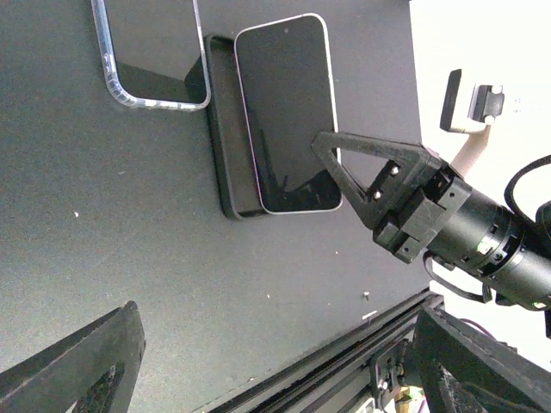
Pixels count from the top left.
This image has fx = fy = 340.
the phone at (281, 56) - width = 7 cm
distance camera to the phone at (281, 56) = 25 cm
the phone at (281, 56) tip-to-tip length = 14 cm
